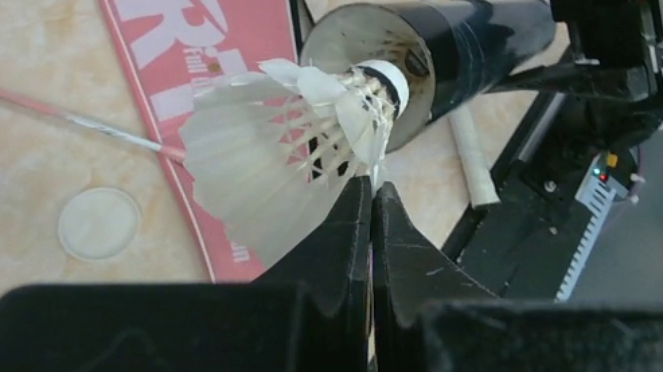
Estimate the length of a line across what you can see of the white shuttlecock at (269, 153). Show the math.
Physical size ≈ 8.2 cm
Edge pixels: (202, 205), (389, 63)
Size in pixels = √((389 − 202)² + (205 − 63)²) = 235 px
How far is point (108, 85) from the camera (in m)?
0.514
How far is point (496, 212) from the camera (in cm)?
59.0
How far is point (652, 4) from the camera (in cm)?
31.7
